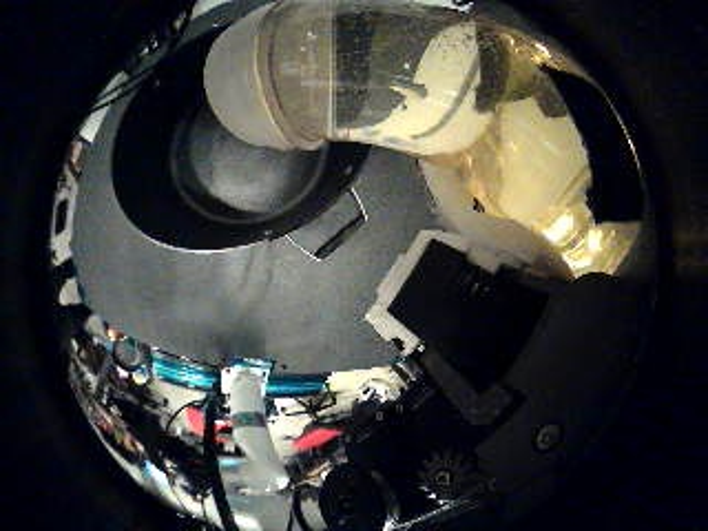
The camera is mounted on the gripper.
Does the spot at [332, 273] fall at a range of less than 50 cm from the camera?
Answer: Yes
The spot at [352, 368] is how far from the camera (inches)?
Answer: About 16.0 in
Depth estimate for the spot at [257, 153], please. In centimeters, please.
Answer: About 20.5 cm
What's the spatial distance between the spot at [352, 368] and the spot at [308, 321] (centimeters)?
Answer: About 20.6 cm
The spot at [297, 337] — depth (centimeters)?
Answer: About 31.6 cm
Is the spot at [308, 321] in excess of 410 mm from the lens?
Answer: No
